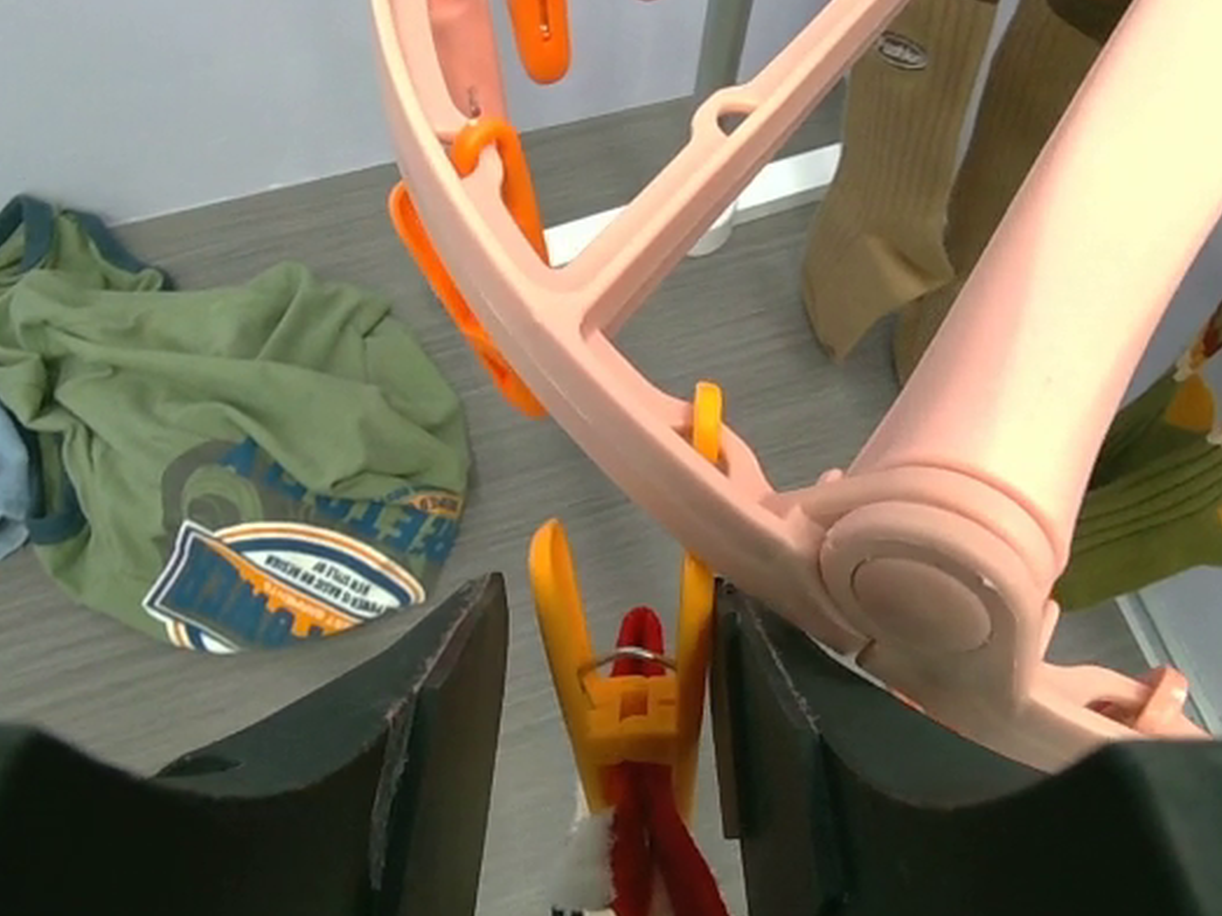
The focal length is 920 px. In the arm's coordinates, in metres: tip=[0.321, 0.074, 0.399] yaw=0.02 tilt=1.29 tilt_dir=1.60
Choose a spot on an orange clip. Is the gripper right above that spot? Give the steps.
Orange clip: at (620, 720)
Where the gripper would land: (632, 817)
Offset right in the picture ≈ 0.002 m
Offset up in the picture ≈ -0.018 m, ignoring height (the point only appears above the landing spot because of the viewpoint)
Picture right, in the arm's axes = (cos(yaw), sin(yaw)) = (cos(0.02), sin(0.02)) = (1.000, 0.020)
Picture up, in the arm's axes = (-sin(yaw), cos(yaw)) = (-0.020, 1.000)
Move = offset right × picture right + offset up × picture up = 0.002 × (1.000, 0.020) + (-0.018) × (-0.020, 1.000) = (0.002, -0.018) m
Target = tip + move = (0.321, 0.074) + (0.002, -0.018) = (0.323, 0.056) m
Length of the move = √(0.002² + (-0.018)²) = 0.018 m
Lined up (within 0.02 m)? 0.018 < 0.02, so yes
